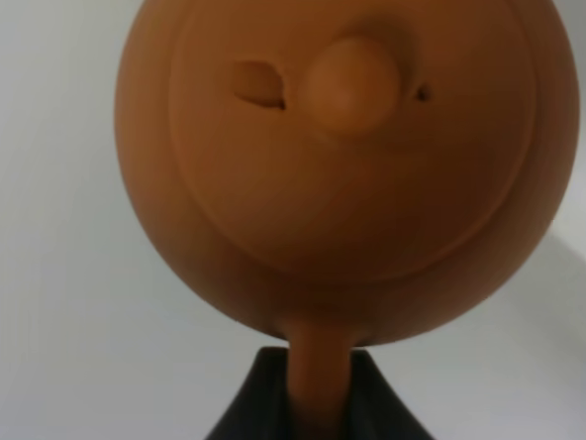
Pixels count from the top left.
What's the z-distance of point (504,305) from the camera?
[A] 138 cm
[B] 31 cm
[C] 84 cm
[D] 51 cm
B
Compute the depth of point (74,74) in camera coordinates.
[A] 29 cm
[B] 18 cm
A
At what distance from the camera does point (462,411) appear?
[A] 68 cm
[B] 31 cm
B
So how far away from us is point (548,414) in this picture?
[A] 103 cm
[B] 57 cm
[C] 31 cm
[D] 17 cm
C
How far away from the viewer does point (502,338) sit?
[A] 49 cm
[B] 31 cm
B
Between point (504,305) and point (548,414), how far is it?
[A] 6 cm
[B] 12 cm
A
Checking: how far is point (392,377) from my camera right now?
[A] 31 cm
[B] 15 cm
A
